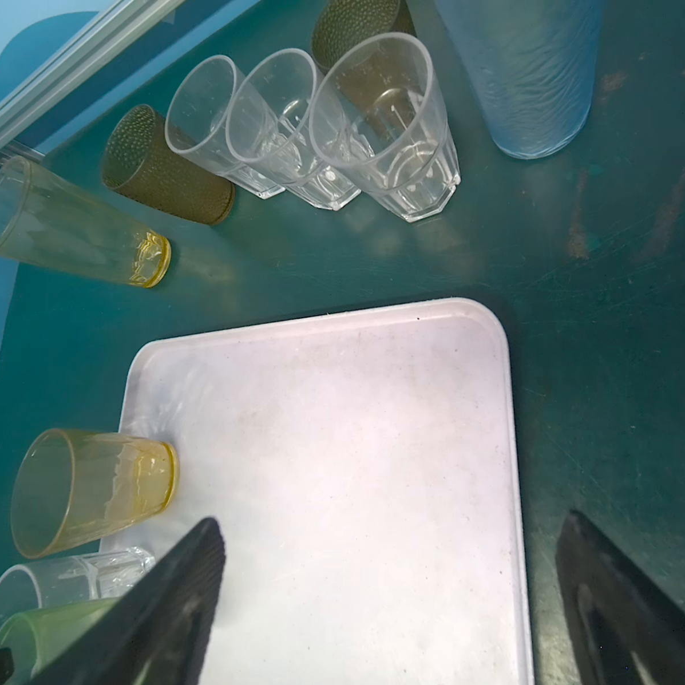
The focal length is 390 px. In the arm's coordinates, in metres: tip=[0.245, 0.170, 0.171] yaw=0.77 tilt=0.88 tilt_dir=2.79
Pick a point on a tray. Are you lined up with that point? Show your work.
Tray: pixel (338, 427)
Where the gripper would land if lowered vertically: (502, 480)
Error right in the image: about -0.116 m
Error up in the image: about 0.031 m
Image right, in the arm's axes = (cos(yaw), sin(yaw)) = (cos(0.77), sin(0.77)) = (0.718, 0.696)
Image up, in the arm's axes = (-sin(yaw), cos(yaw)) = (-0.696, 0.718)
Move = error right * image right + error up * image up = -0.116 * (0.718, 0.696) + 0.031 * (-0.696, 0.718) = (-0.105, -0.058) m
New position = tip + move = (0.245, 0.170) + (-0.105, -0.058) = (0.140, 0.112) m
Length of the move = sqrt((-0.105)^2 + (-0.058)^2) = 0.120 m
Lined up (within 0.02 m)? 0.120 >= 0.02, so no
